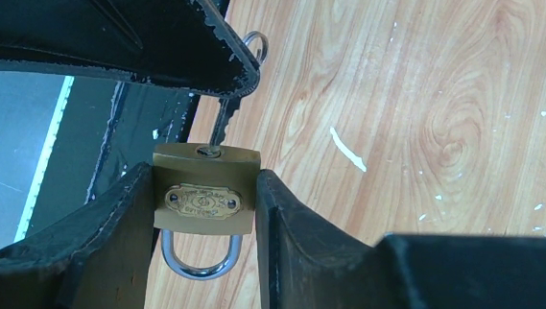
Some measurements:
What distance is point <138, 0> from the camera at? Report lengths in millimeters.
Depth: 103 mm.
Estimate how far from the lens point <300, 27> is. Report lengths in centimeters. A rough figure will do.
Close to 28 cm.
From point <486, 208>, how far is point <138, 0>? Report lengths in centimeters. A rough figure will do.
21 cm
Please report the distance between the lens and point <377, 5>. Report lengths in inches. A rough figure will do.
The depth is 10 in.
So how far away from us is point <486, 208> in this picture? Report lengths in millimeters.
236 mm from the camera.
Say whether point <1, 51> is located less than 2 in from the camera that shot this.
nope
